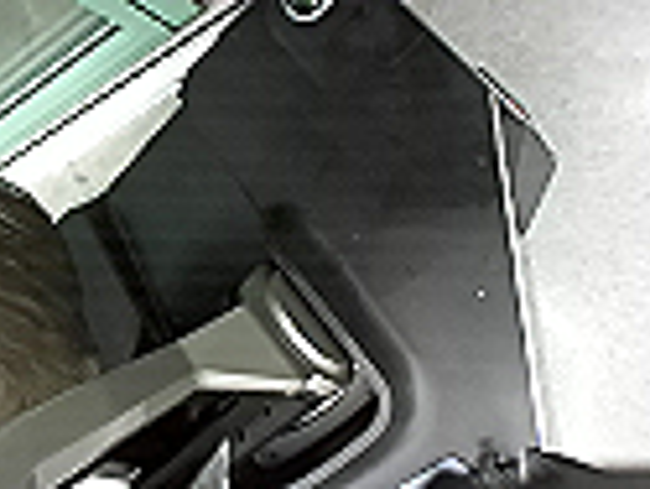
The surface at 39,465 is at a depth of 7.4 inches.
Measured from the camera, the surface at 397,278 is 15.9 inches away.
As the crow flies, the surface at 179,356 to the surface at 616,153 is 24.5 inches.
The surface at 465,158 lies at a distance from the surface at 397,278 of about 4.5 inches.
The z-distance from the camera to the surface at 444,371 is 15.2 inches.
